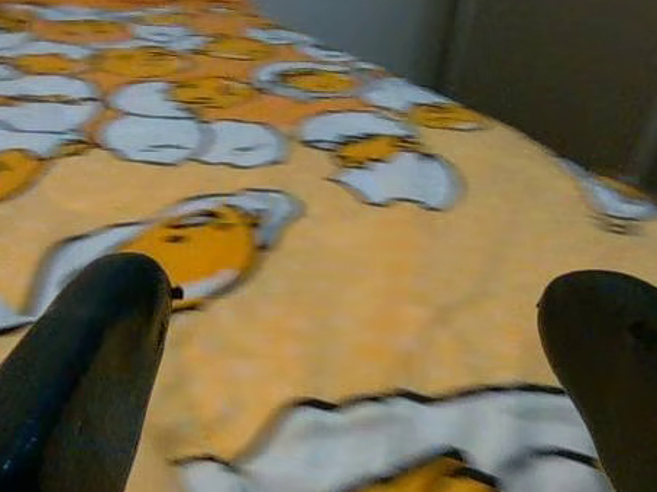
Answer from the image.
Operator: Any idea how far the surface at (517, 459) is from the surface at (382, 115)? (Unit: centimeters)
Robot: 48.0 cm
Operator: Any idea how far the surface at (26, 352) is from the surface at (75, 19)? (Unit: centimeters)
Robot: 112.0 cm
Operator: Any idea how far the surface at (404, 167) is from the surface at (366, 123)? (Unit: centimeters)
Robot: 12.4 cm
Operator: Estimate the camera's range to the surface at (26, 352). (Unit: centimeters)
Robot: 6.9 cm
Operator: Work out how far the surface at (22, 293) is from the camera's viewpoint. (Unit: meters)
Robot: 0.361 m
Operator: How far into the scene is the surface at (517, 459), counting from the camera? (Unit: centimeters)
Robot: 32.9 cm
